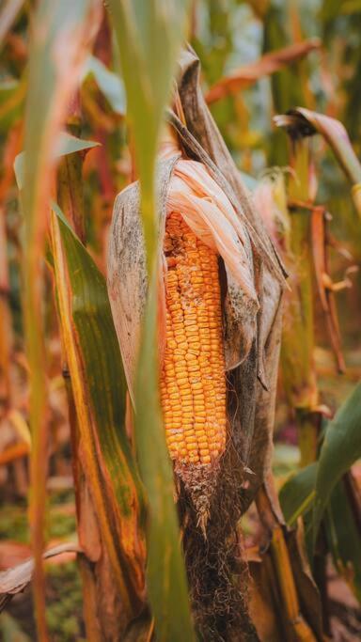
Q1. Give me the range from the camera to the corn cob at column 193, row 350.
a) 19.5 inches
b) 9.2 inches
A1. a

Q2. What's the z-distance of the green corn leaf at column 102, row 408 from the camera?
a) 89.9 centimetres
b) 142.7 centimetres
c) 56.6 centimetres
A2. c

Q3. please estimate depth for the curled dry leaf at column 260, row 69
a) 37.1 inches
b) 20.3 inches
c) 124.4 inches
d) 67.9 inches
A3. a

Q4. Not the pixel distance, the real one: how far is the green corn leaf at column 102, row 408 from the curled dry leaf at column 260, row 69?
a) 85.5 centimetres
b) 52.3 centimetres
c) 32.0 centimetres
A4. b

